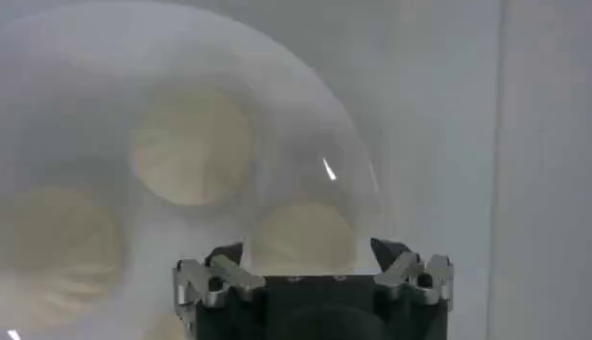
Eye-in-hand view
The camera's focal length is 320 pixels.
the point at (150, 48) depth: 20.7 cm
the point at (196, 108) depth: 22.1 cm
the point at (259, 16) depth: 23.0 cm
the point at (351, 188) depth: 25.5 cm
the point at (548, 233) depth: 29.0 cm
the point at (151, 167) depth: 21.2 cm
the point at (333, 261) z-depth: 24.5 cm
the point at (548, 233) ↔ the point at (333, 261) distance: 21.2 cm
